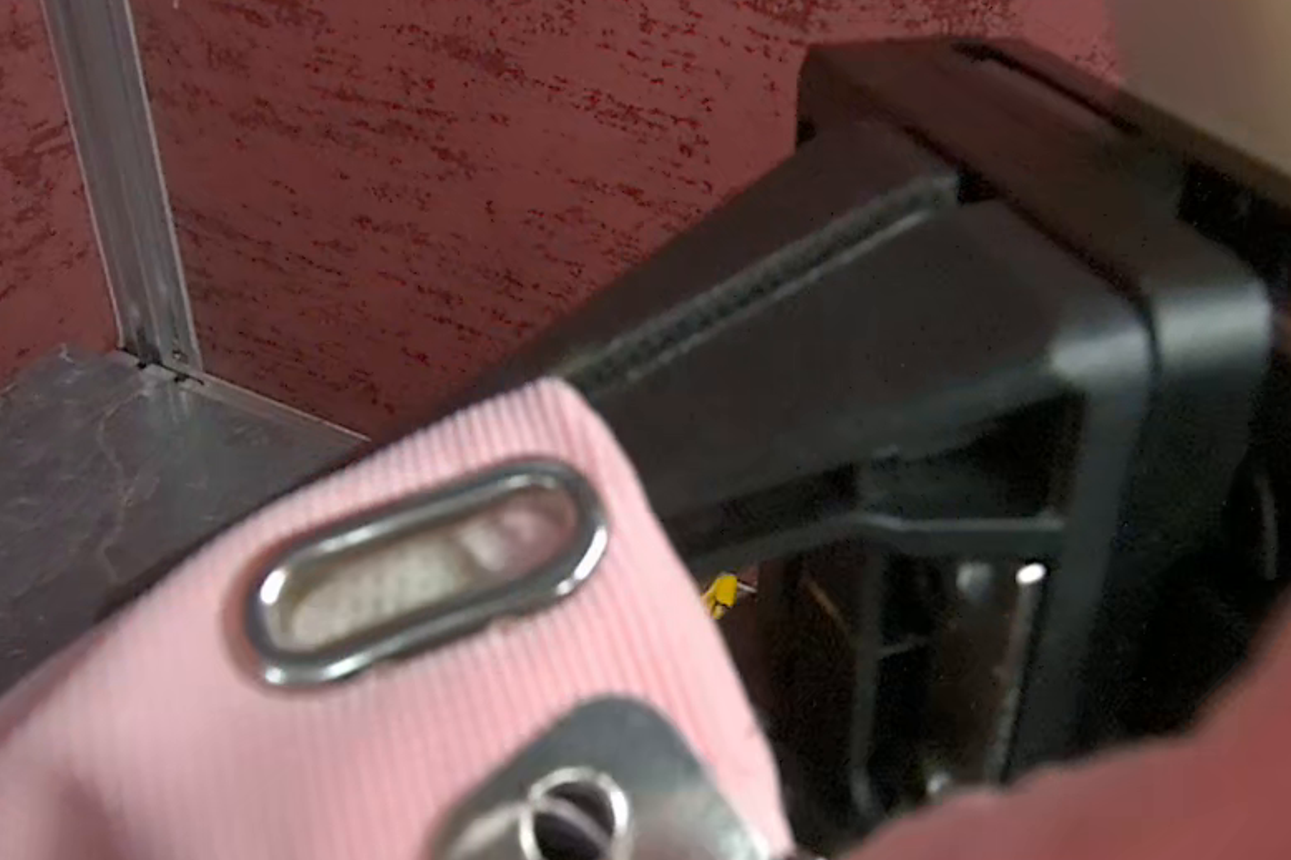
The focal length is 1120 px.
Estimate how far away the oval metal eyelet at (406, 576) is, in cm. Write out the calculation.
True size ≈ 2.8 cm
Endpoints: (246, 632), (600, 509)
Size in the image = √((600 - 246)² + (632 - 509)²) = 375 px
Distance = focal length × true size / size in the image = 1120 × 2.8 / 375 = 8.4 cm
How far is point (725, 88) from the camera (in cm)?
53.4
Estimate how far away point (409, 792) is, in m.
0.080
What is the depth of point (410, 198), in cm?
64.1
